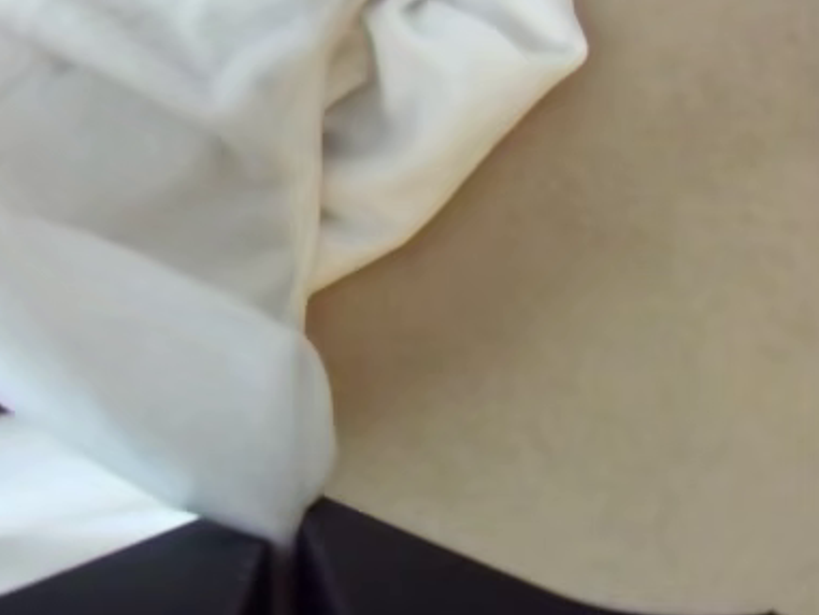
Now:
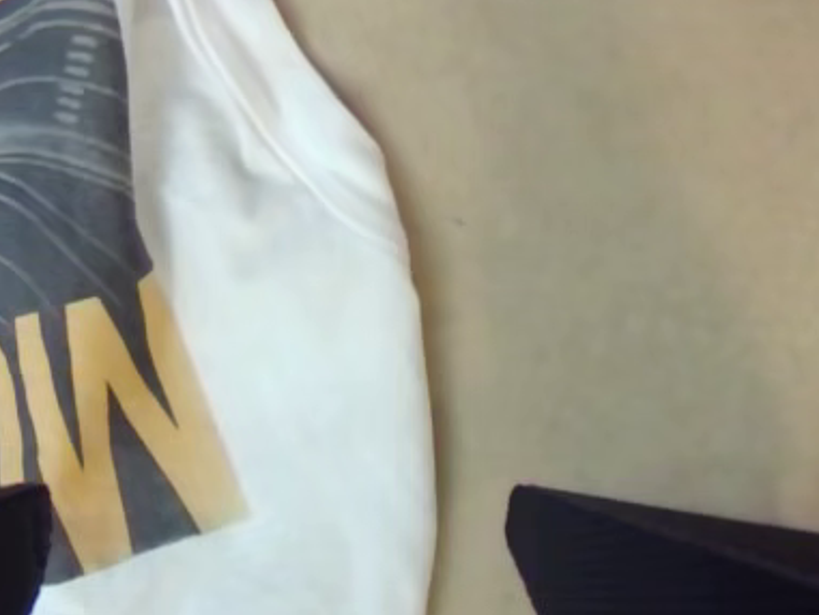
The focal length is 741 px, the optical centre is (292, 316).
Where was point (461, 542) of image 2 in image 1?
out of view
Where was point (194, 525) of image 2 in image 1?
out of view
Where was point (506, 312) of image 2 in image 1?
out of view
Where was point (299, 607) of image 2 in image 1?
out of view
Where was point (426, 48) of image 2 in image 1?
out of view
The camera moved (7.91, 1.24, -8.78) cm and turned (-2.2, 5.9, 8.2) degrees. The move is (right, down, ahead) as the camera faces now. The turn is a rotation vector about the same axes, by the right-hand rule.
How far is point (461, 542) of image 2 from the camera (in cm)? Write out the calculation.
In image 1: out of view, so can't triangulate
Depth: about 26.5 cm
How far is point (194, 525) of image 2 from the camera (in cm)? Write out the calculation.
In image 1: out of view, so can't triangulate
Depth: about 26.9 cm
